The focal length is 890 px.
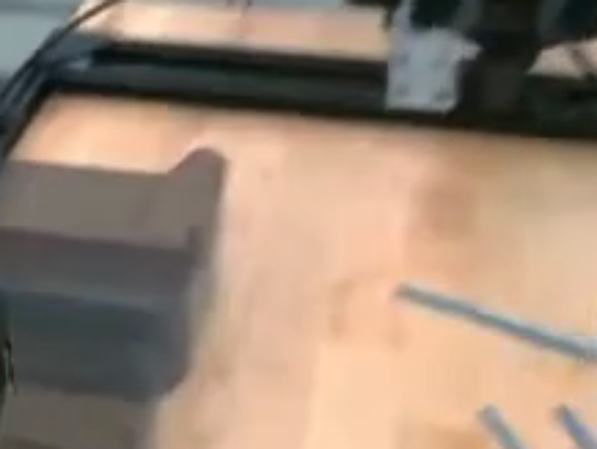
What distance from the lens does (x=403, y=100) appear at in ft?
2.289

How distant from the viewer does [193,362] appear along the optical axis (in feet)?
1.691

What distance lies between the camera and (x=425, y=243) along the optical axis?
1.975 feet

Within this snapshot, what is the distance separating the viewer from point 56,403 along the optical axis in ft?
1.580

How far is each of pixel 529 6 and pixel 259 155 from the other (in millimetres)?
244

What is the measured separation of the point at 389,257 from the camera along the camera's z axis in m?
0.588

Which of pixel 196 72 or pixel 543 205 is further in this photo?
pixel 196 72

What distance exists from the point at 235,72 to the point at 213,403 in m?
0.331

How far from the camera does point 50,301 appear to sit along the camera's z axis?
1.427 ft

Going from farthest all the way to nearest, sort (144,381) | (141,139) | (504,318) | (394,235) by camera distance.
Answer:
(141,139) > (394,235) > (504,318) > (144,381)

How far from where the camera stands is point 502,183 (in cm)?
65.6

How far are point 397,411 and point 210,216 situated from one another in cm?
14.8

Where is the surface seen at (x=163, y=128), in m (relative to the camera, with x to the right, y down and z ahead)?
(-0.107, -0.076, 0.694)

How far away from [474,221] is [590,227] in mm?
77

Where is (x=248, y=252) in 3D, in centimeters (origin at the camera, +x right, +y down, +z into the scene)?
(-3.4, 1.7, 58.8)

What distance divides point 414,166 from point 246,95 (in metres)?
0.147

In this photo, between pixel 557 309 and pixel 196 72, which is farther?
pixel 196 72

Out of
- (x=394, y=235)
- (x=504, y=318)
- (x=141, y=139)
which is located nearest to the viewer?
(x=504, y=318)

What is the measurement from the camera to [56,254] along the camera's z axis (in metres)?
0.577

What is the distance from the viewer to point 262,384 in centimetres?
50.5

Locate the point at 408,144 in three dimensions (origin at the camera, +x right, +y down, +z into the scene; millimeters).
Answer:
(82, -62, 689)

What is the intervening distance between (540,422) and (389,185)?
0.214m

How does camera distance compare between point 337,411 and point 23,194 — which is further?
point 23,194
